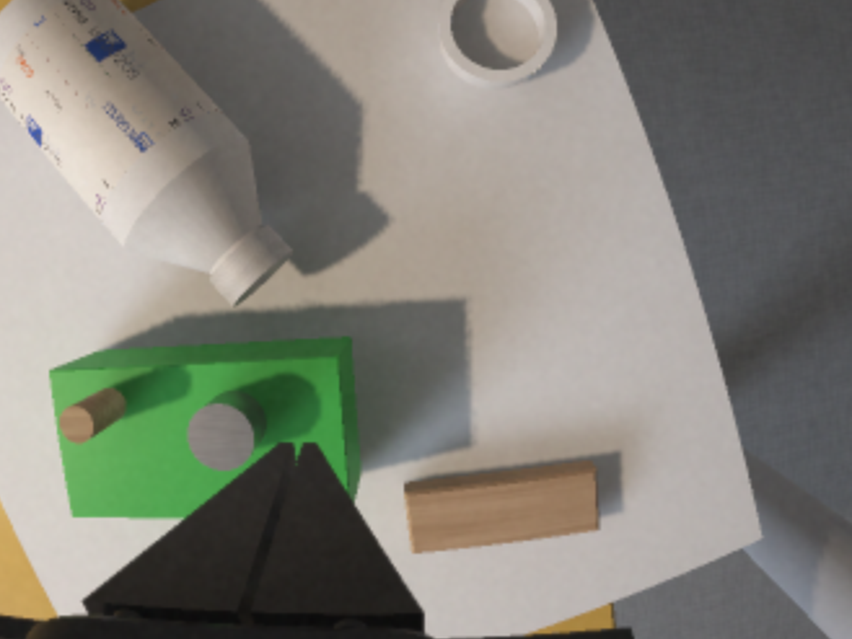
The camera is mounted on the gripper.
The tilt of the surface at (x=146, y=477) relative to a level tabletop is 0°.
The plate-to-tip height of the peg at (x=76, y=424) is 29 millimeters.
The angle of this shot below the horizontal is 83°.
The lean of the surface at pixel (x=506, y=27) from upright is 90°.
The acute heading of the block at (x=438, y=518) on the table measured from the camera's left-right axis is 6°.
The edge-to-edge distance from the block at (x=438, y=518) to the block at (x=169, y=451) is 18 millimeters.
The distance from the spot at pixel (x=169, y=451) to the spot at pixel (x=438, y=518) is 111 millimeters.
